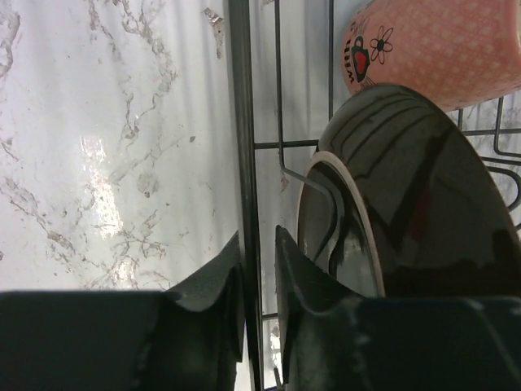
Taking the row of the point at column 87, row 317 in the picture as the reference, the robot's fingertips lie above it.
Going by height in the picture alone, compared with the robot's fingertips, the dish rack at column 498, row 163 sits higher.
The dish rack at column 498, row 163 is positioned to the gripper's right.
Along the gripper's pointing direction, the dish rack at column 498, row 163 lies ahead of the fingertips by 9.6 centimeters.
